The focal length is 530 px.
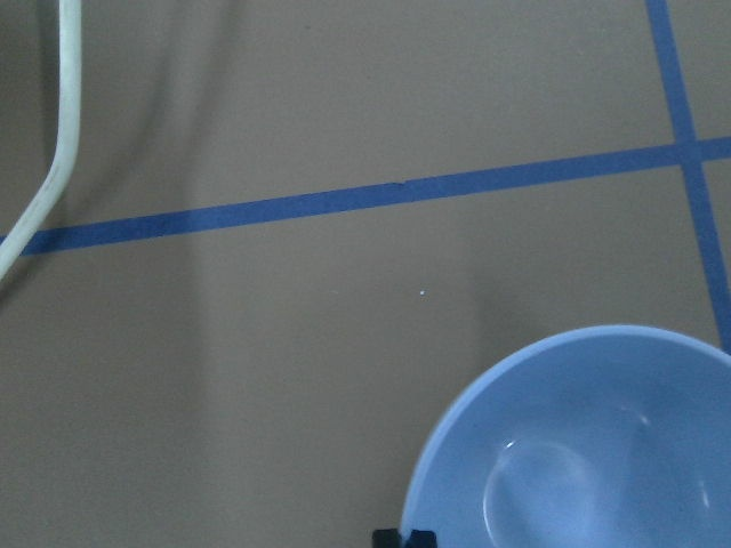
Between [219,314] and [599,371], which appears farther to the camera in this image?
[219,314]

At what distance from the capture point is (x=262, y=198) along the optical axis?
0.23m

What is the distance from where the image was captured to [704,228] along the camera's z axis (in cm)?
23.3

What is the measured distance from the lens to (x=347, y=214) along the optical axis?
228mm

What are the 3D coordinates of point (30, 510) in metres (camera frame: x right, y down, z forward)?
(-0.133, 0.093, 0.209)

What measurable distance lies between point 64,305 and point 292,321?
0.309 ft

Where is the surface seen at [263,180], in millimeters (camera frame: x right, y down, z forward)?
(-44, -41, 228)

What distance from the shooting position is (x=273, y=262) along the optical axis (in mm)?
224

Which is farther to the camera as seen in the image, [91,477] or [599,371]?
[91,477]

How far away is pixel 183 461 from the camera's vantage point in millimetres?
213

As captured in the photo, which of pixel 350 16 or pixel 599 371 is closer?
pixel 599 371

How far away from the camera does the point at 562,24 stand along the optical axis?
0.792 feet

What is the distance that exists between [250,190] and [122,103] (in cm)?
6.8

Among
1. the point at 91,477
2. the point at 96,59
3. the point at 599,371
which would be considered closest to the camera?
the point at 599,371

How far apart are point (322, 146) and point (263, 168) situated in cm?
2.7

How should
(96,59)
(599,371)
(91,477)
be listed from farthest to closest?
1. (96,59)
2. (91,477)
3. (599,371)

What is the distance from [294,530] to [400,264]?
11.6cm

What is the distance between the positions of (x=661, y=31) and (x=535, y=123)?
0.250 feet

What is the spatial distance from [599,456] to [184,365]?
16.7 centimetres

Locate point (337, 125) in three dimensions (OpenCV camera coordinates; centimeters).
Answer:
(-1.2, -6.6, 23.2)

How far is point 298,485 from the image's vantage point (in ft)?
0.70

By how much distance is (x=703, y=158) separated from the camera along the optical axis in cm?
23.7

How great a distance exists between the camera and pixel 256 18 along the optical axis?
237 mm
